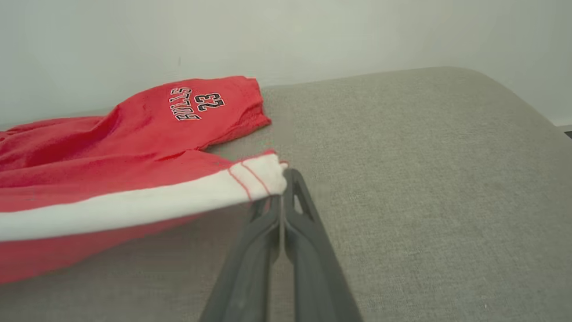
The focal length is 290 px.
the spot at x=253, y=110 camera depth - 32.6 cm.
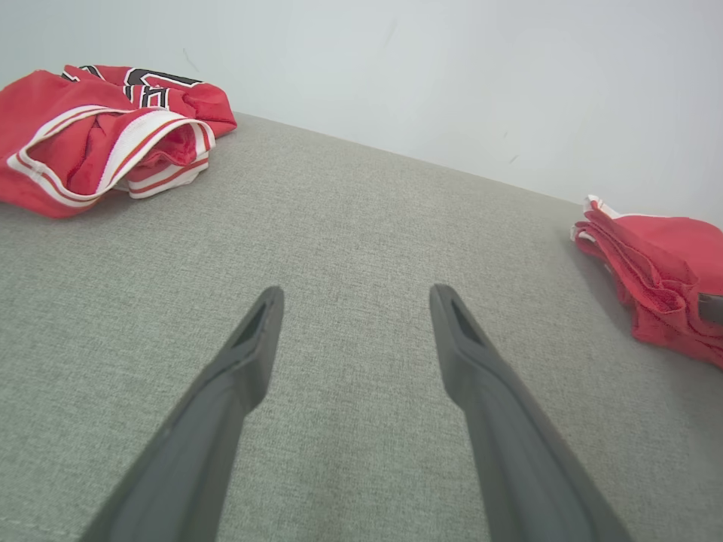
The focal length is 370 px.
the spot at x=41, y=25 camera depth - 58.3 cm.
